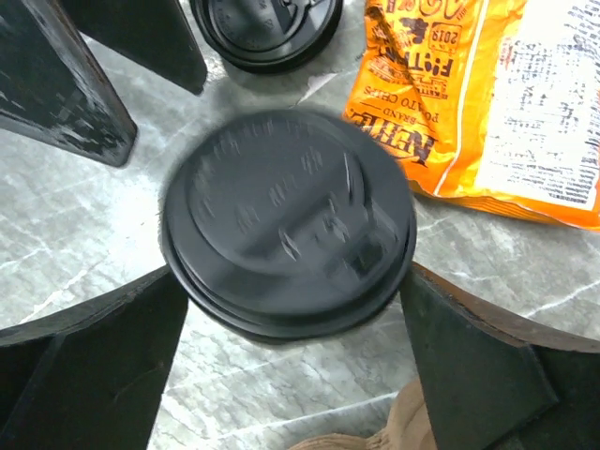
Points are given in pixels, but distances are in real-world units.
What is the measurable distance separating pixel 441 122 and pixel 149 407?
198 mm

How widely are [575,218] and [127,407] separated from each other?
0.236m

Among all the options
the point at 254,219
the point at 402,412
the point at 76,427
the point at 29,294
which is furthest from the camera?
the point at 29,294

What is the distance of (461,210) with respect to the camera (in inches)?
9.51

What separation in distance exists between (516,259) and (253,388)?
193 mm

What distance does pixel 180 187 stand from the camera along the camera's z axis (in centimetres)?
11.2

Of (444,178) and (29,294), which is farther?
(29,294)

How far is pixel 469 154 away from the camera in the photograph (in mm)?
221

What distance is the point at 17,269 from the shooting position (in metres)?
0.254

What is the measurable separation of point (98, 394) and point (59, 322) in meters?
0.019

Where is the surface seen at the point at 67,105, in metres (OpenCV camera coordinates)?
(-0.059, -0.029, 0.090)

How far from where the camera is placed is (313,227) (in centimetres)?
10.3

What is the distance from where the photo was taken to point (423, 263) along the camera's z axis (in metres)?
0.242

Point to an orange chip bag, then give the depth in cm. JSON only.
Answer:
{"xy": [487, 94], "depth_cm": 21.4}

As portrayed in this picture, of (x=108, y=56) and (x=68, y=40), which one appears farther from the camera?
(x=108, y=56)

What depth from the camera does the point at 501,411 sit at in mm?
70

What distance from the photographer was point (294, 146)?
0.115 meters

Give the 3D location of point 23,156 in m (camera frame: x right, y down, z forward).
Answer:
(-0.199, -0.047, 0.256)
